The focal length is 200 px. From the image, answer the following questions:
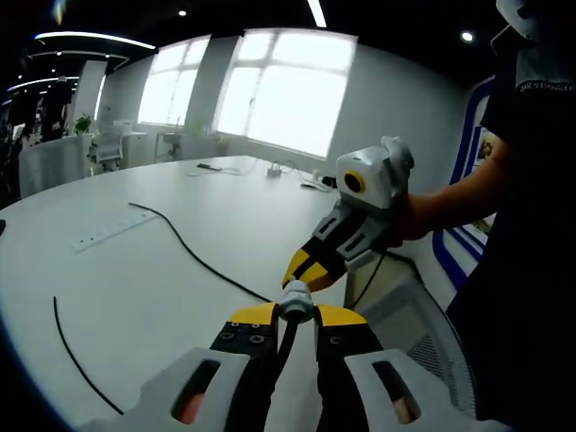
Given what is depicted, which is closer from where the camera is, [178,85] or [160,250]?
[160,250]

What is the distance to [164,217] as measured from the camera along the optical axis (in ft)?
1.750

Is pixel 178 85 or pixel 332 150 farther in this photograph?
pixel 178 85

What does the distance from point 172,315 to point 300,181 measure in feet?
4.452

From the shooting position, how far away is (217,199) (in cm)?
78.1

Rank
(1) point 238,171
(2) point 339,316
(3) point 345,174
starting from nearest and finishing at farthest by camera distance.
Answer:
(2) point 339,316 < (3) point 345,174 < (1) point 238,171

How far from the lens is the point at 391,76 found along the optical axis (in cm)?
177.8

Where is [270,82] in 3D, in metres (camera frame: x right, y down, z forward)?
(-0.263, -1.875, 2.351)

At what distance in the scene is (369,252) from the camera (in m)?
0.193

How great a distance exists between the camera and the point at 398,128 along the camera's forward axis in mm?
1958

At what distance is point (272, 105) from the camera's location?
8.022 feet

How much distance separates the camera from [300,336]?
303 millimetres

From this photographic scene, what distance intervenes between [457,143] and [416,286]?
258.5 centimetres

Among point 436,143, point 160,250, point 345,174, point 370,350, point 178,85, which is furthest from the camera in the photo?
point 178,85

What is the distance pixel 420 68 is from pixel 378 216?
9.251ft

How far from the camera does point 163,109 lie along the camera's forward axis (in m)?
3.013

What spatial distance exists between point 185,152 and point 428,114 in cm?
270.6

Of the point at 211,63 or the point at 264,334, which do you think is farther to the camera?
the point at 211,63

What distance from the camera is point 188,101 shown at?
279.2 cm

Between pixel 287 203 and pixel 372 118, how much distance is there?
1.844 meters

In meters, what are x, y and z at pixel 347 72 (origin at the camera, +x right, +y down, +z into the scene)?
(0.733, -1.839, 1.982)

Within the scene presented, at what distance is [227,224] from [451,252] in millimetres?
1989

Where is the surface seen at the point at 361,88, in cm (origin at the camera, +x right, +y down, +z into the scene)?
(88.0, -156.9, 196.2)
